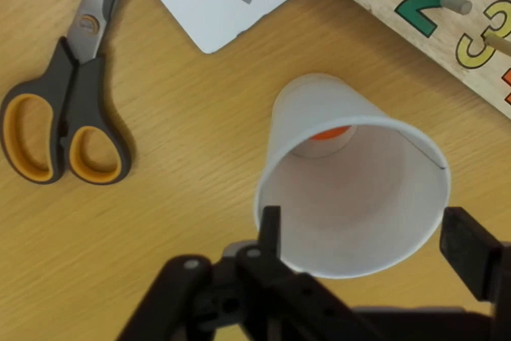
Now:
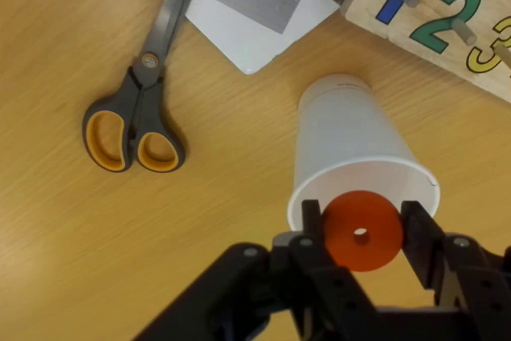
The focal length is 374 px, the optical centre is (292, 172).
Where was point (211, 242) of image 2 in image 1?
hidden
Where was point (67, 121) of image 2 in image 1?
out of view
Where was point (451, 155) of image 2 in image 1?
hidden
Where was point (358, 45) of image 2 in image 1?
[337, 33]
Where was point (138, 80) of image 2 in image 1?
[73, 55]
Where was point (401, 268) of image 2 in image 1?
hidden
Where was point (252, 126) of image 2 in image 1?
[213, 130]
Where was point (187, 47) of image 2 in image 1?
[140, 20]
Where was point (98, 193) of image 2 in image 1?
[15, 213]
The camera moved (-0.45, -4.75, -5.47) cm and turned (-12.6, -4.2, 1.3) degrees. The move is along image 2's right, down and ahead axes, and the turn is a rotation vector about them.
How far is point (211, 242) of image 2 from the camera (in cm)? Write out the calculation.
Same point in image 1: hidden, so can't triangulate
Depth ~ 41.5 cm
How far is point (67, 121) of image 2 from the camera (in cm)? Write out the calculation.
Same point in image 1: out of view, so can't triangulate
Depth ~ 29.1 cm
